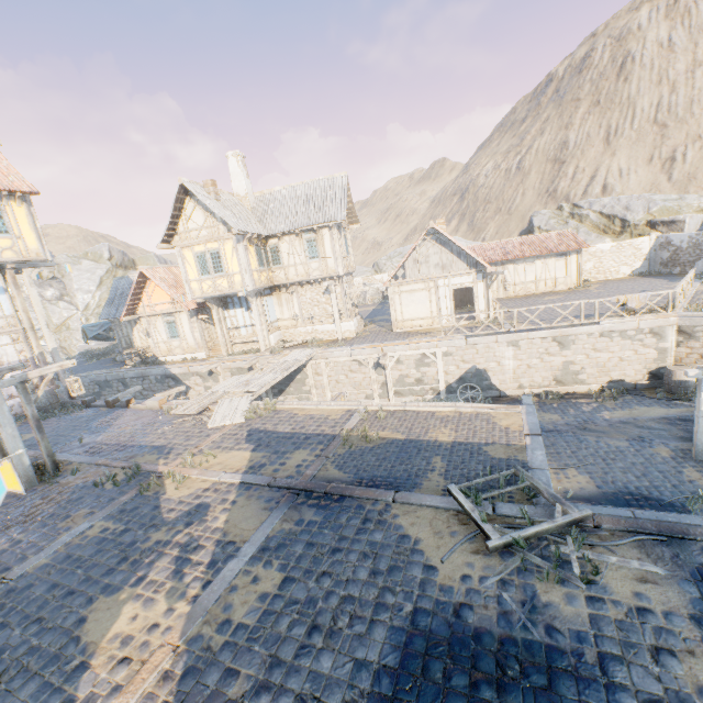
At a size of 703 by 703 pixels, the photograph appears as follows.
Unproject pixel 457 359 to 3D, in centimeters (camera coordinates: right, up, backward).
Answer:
(549, -43, -1822)

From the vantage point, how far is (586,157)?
56.0 metres

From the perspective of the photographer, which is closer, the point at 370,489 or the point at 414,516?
the point at 414,516

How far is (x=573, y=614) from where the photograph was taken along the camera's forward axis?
420 centimetres

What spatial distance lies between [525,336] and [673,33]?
7907cm

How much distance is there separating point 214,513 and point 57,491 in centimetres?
516

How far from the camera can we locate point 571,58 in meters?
77.9

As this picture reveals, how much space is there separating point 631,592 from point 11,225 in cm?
2355

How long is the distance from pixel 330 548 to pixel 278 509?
1.61 m

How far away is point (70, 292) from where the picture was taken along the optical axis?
44.4m

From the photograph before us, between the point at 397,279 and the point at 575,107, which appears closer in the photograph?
the point at 397,279

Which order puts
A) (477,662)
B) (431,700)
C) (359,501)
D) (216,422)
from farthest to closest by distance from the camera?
(216,422) > (359,501) > (477,662) > (431,700)

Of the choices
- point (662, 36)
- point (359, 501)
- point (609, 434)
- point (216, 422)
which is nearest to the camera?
point (359, 501)

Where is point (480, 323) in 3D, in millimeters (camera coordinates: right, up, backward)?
(7436, 1614, -20250)

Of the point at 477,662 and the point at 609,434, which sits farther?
the point at 609,434

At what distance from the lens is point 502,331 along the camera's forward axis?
17.5 m

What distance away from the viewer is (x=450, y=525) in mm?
5855

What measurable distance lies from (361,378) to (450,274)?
7977 mm

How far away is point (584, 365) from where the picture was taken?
17016mm

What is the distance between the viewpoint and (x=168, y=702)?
3.96 meters

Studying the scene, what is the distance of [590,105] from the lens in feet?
203

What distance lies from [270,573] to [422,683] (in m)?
2.65

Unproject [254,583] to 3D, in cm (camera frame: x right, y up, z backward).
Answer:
(-148, -353, -534)
